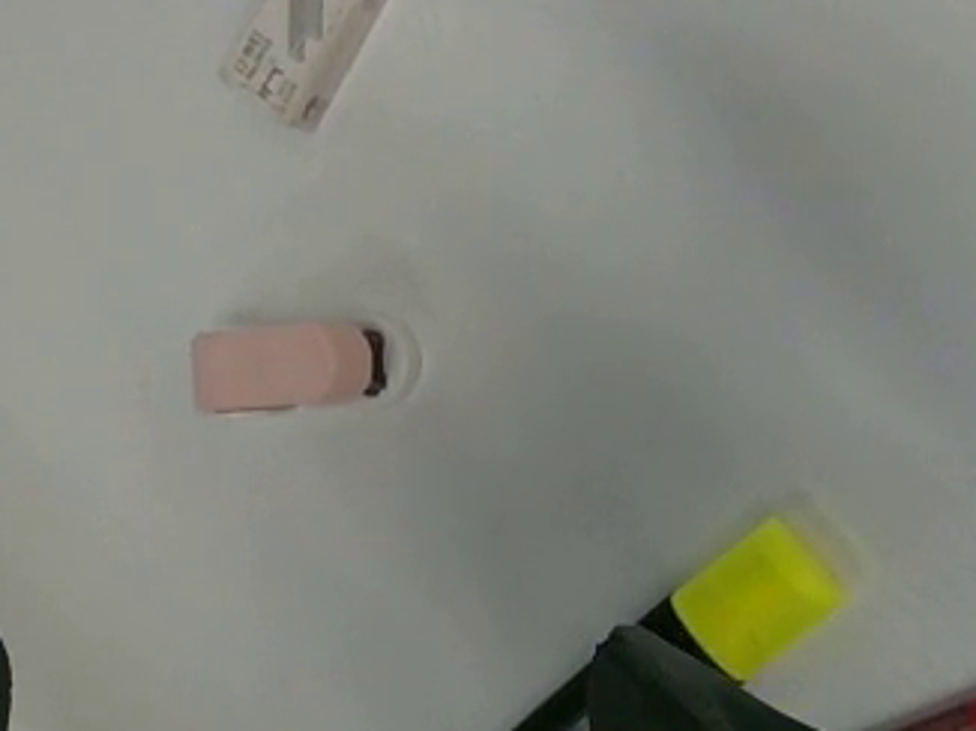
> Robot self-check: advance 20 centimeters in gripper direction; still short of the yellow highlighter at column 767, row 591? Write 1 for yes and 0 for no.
0
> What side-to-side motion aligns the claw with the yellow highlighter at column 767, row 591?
With respect to the gripper tips, the lateral displacement of the yellow highlighter at column 767, row 591 is 4.3 inches to the right.
